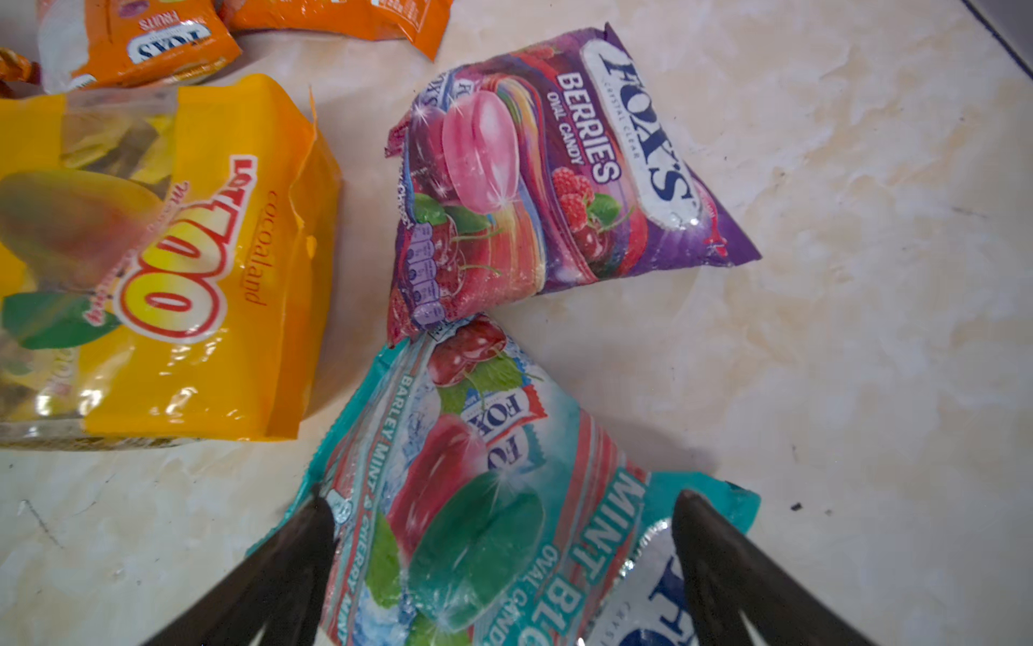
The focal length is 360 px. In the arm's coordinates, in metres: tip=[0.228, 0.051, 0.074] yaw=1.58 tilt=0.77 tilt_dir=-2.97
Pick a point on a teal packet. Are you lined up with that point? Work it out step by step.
Teal packet: at (500, 519)
Spot straight below the gripper: (507, 496)
Error right in the picture ≈ -0.003 m
Error up in the picture ≈ -0.006 m
Picture right, in the arm's axes = (cos(yaw), sin(yaw)) = (cos(1.58), sin(1.58)) = (-0.009, 1.000)
Picture up, in the arm's axes = (-sin(yaw), cos(yaw)) = (-1.000, -0.009)
Move = error right × picture right + error up × picture up = -0.003 × (-0.009, 1.000) + (-0.006) × (-1.000, -0.009) = (0.006, -0.003) m
Goal = tip + move = (0.228, 0.051) + (0.006, -0.003) = (0.234, 0.048) m
Length of the move = √(0.006² + (-0.003)²) = 0.007 m
Lined up (within 0.02 m)? 0.007 < 0.02, so yes
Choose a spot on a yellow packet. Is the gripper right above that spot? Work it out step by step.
Yellow packet: at (170, 194)
Spot straight below the gripper: (507, 496)
Error right in the picture ≈ -0.124 m
Error up in the picture ≈ 0.099 m
Picture right, in the arm's axes = (cos(yaw), sin(yaw)) = (cos(1.58), sin(1.58)) = (-0.009, 1.000)
Picture up, in the arm's axes = (-sin(yaw), cos(yaw)) = (-1.000, -0.009)
Move = error right × picture right + error up × picture up = -0.124 × (-0.009, 1.000) + 0.099 × (-1.000, -0.009) = (-0.098, -0.125) m
Goal = tip + move = (0.228, 0.051) + (-0.098, -0.125) = (0.130, -0.074) m
Length of the move = √((-0.098)² + (-0.125)²) = 0.159 m
Lined up (within 0.02 m)? 0.159 ≥ 0.02, so no
